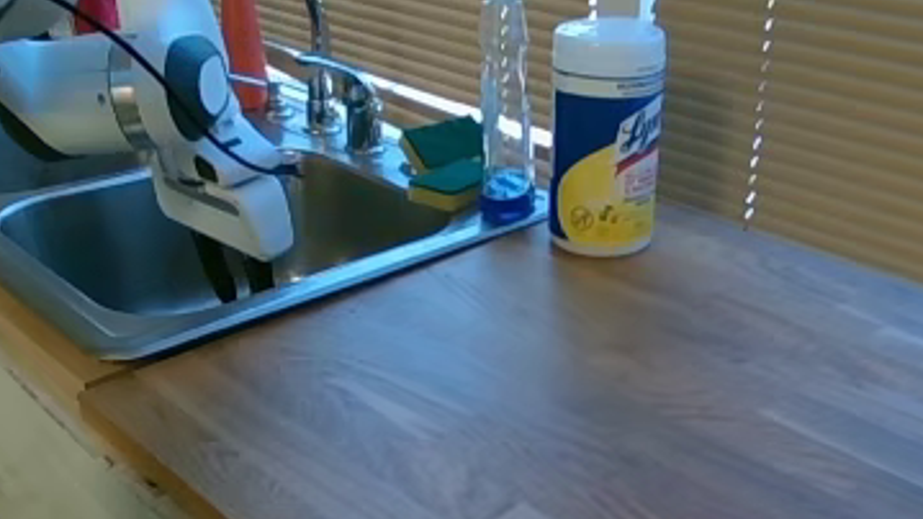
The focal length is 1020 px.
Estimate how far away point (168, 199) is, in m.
1.06
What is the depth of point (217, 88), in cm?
87.4
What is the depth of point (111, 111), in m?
0.83
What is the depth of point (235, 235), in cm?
98.7
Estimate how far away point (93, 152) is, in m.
0.87
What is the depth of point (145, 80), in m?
0.82
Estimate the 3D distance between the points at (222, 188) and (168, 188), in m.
0.14
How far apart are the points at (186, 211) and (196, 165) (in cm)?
11.6
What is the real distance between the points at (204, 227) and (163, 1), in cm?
23.5
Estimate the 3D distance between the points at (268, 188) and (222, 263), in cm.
16.3
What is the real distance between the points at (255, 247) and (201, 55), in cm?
18.8
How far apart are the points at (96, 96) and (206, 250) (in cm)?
26.2
